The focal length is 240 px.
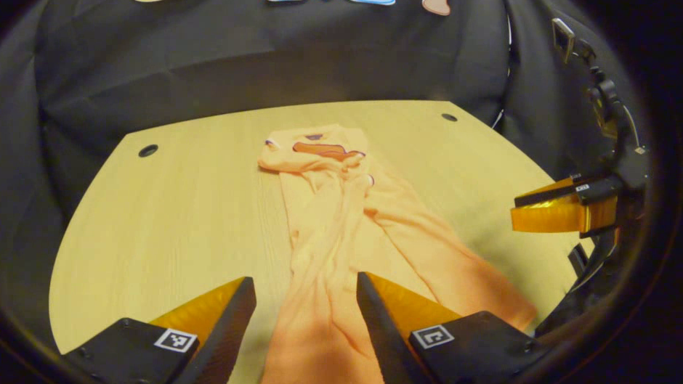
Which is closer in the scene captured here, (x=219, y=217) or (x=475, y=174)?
(x=219, y=217)

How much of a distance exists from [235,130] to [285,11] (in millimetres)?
413

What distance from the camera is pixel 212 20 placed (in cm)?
38.6

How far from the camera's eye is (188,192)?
0.31 m

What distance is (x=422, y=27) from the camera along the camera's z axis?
57.3 centimetres

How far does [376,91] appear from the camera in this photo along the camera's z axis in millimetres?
699

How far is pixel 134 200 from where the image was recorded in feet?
0.94

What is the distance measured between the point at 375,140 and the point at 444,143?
17.6cm

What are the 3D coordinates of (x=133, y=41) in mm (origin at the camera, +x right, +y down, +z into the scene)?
(-566, -484, 310)

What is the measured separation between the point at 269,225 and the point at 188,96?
543 millimetres

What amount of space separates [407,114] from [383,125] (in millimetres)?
136

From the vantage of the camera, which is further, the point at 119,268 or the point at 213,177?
the point at 213,177

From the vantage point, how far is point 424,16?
543mm

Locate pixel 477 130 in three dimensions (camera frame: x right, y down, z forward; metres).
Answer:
(0.426, -0.200, 0.603)

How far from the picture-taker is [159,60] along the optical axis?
1.289 ft

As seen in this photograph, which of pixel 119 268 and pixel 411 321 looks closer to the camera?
pixel 411 321

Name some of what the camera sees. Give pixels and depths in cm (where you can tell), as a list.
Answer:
- wooden table (166, 231): 24.5 cm
- orange shirt (340, 238)

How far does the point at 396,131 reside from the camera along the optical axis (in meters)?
0.54
